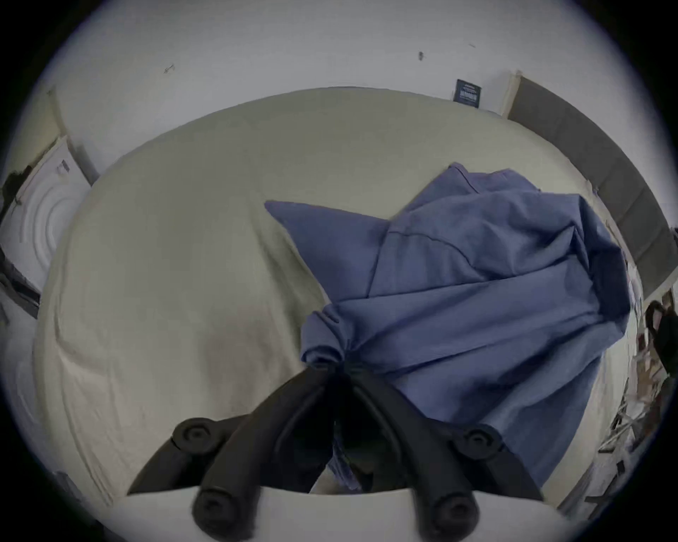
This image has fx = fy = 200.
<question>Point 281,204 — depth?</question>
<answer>It's roughly 6.5 in from the lens.</answer>
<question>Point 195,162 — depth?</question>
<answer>It's roughly 9.0 in from the lens.</answer>
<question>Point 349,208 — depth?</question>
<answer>It's roughly 6.4 in from the lens.</answer>
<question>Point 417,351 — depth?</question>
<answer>It's roughly 5.2 in from the lens.</answer>
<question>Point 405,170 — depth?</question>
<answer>It's roughly 7.7 in from the lens.</answer>
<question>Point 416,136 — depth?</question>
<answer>It's roughly 10.0 in from the lens.</answer>
